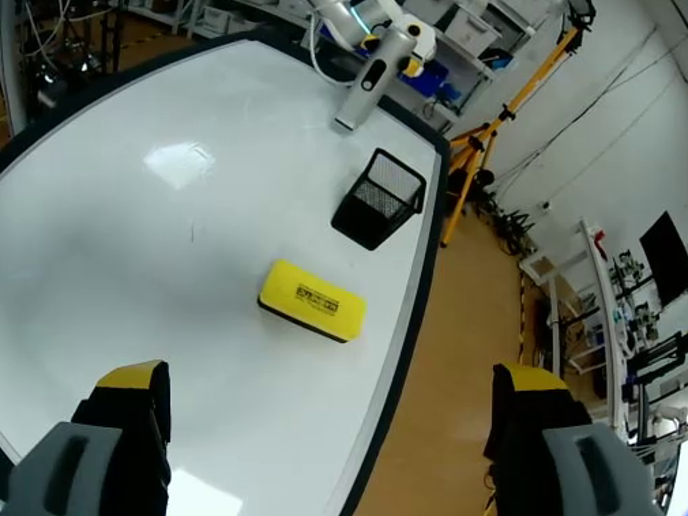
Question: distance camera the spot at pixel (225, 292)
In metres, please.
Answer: Maybe 0.273 metres.

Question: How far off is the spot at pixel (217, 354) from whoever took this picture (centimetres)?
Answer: Around 24.0 centimetres.

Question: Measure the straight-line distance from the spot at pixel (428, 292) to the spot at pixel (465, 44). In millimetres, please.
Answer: I get 1578 millimetres.

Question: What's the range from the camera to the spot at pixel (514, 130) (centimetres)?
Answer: The depth is 188.4 centimetres.

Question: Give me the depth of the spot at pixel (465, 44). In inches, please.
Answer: It's roughly 46.7 inches from the lens.

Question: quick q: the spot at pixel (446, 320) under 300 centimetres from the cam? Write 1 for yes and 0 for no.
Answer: 1

